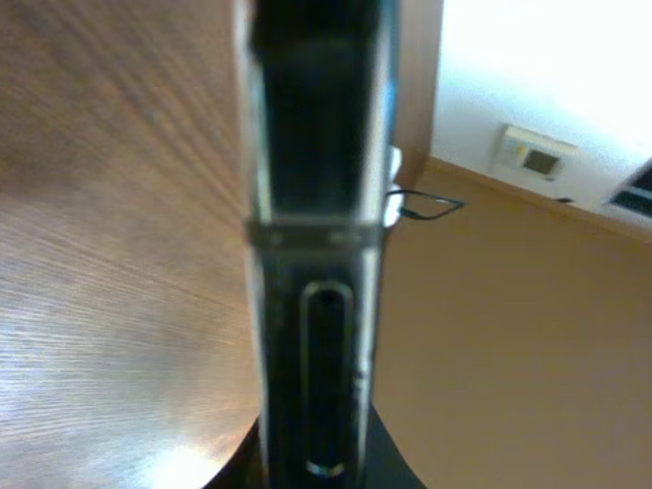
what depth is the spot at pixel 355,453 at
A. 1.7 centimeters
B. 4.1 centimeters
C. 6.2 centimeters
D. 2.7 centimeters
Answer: C. 6.2 centimeters
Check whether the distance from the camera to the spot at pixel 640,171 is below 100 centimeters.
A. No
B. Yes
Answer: B. Yes
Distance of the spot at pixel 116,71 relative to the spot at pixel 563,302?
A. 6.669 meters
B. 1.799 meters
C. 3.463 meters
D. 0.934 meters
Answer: D. 0.934 meters
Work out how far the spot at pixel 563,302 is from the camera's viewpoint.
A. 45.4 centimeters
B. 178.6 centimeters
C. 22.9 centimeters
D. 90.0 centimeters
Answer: D. 90.0 centimeters
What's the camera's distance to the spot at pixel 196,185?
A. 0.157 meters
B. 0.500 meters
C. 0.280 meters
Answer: C. 0.280 meters
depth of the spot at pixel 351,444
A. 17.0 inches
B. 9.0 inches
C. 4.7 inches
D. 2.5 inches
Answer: D. 2.5 inches
